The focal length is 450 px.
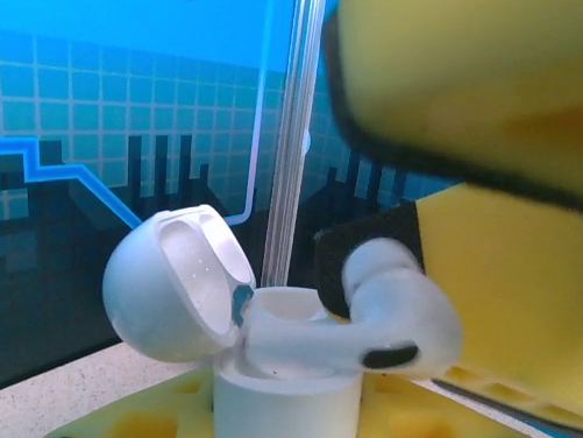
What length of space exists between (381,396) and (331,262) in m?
0.026

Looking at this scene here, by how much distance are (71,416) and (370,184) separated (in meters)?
0.540

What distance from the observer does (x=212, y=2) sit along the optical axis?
2.070 ft

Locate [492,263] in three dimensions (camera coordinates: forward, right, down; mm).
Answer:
(84, 37, 8)

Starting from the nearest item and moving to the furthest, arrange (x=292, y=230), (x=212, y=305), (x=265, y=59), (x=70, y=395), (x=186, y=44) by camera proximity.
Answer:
(x=212, y=305) < (x=70, y=395) < (x=186, y=44) < (x=265, y=59) < (x=292, y=230)

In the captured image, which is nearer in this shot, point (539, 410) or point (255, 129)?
point (539, 410)

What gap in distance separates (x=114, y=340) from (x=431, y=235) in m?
0.651

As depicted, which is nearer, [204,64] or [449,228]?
[449,228]

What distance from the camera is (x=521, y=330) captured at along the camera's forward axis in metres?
0.079

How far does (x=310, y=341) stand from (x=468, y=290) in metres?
0.036

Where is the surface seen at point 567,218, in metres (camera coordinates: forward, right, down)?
(0.086, 0.052, 0.000)

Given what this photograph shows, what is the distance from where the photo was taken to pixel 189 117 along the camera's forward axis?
65.1 cm

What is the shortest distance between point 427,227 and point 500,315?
2.0cm

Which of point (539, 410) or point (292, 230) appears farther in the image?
point (292, 230)

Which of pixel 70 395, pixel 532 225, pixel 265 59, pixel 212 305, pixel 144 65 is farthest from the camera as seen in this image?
pixel 265 59

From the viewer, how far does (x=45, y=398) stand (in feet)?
1.695

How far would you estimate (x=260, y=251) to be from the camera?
2.846 ft

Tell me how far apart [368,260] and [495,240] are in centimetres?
2.5

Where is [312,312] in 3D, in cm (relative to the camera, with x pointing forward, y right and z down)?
(8.4, 0.4, 1.7)

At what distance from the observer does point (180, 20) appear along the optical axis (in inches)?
23.60

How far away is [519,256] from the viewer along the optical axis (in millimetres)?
84

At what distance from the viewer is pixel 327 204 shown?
81.8cm

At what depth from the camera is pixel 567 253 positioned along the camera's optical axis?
0.084m
